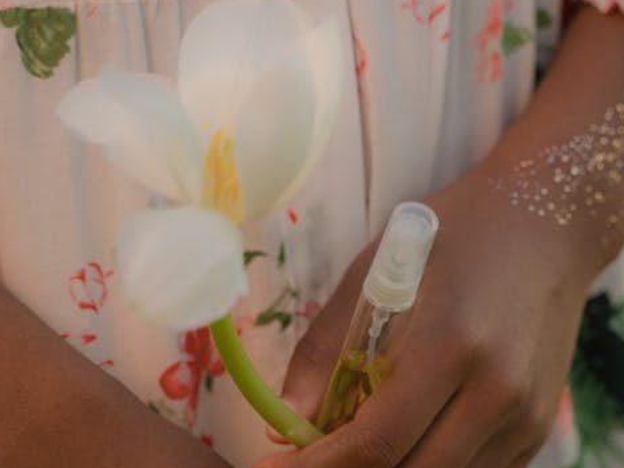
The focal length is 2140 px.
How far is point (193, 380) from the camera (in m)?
0.588
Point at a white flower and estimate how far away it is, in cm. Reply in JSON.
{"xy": [211, 146], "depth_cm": 45.6}
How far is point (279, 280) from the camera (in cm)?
58.9
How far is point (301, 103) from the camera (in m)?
0.459
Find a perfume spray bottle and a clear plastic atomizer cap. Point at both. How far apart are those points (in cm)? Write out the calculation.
Perfume spray bottle: at (380, 313), depth ≈ 49.8 cm
Clear plastic atomizer cap: at (401, 257), depth ≈ 47.4 cm
Difference in the image plane ≈ 1.3 cm
Depth difference = 49.8 − 47.4 = 2.4 cm
Distance = √(difference in the image plane² + depth difference²) = √(1.3² + 2.4²) = 2.7 cm
